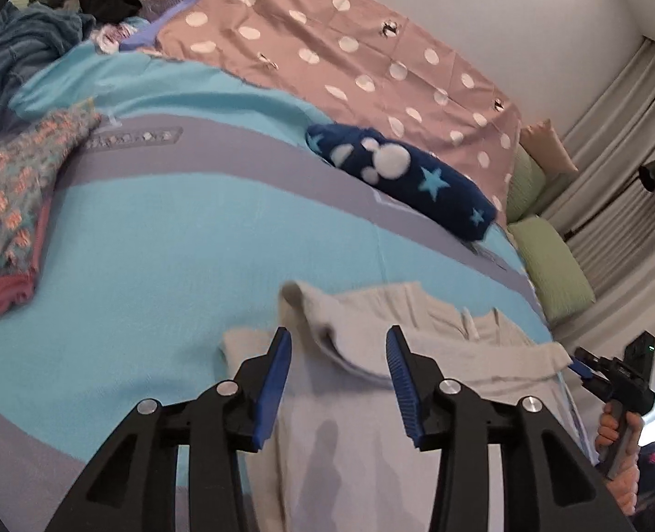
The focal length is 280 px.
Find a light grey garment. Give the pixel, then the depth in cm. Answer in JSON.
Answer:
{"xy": [367, 423], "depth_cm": 15.6}

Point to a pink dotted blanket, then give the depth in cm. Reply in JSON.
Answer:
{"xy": [344, 55], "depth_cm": 72.3}

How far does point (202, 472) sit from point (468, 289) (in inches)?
14.33

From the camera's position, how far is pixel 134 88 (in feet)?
1.084

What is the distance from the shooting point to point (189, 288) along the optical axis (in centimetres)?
17.0

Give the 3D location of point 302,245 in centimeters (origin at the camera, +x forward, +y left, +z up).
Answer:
(24.0, 2.1, 1.7)

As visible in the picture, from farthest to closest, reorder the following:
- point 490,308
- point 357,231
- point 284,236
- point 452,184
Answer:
1. point 452,184
2. point 490,308
3. point 357,231
4. point 284,236

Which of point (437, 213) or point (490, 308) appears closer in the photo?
point (490, 308)

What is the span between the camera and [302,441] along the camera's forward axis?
0.429 feet

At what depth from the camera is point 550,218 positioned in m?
1.201

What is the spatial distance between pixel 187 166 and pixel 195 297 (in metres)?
0.156

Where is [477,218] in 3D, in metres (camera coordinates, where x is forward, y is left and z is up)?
(0.422, -0.249, 0.080)

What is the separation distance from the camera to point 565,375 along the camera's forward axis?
3.091 feet

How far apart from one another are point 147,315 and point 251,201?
13.9 cm

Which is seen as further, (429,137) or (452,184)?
(429,137)

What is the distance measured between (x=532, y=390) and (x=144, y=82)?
0.761 m

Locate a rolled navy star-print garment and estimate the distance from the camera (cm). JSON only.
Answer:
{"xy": [399, 179], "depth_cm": 43.8}

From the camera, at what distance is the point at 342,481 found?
124 mm

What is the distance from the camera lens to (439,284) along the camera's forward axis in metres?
0.303

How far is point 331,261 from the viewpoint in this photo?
243 millimetres
